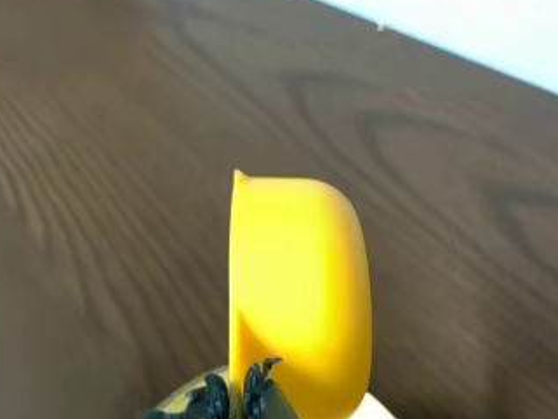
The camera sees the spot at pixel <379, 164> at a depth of 0.410 m.
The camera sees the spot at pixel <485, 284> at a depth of 0.334 m.
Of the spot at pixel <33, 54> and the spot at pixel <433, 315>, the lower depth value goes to the spot at pixel <433, 315>.
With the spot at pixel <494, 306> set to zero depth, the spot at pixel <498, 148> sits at 0.077 m.
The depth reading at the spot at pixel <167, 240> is 0.395 m.
